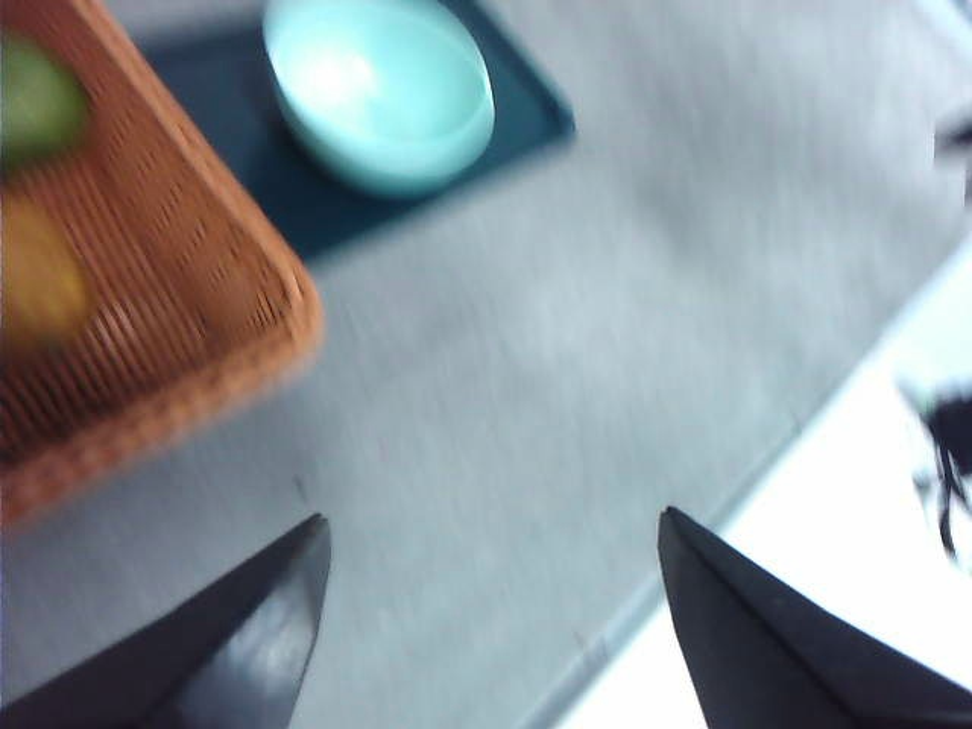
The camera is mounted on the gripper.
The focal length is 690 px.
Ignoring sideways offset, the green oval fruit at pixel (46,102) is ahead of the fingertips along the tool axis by eight inches.
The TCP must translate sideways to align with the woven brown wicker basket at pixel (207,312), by five inches to the left.
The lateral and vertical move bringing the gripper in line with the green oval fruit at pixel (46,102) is seven inches to the left and three inches up.
